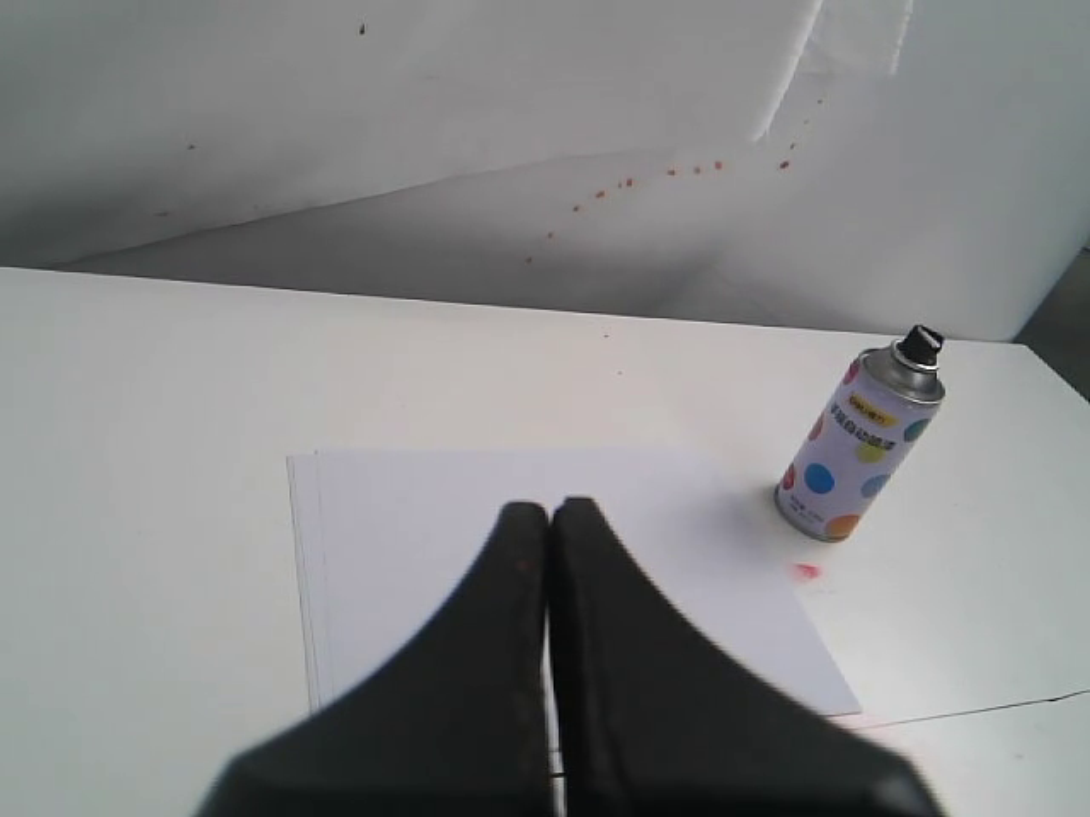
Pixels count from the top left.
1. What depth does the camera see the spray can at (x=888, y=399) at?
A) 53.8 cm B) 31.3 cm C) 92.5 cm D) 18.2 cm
A
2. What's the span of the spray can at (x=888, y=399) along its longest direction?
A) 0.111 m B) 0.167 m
B
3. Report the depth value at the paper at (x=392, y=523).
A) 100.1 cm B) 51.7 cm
B
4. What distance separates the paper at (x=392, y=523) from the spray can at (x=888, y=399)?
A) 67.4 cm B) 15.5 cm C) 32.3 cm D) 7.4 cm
C
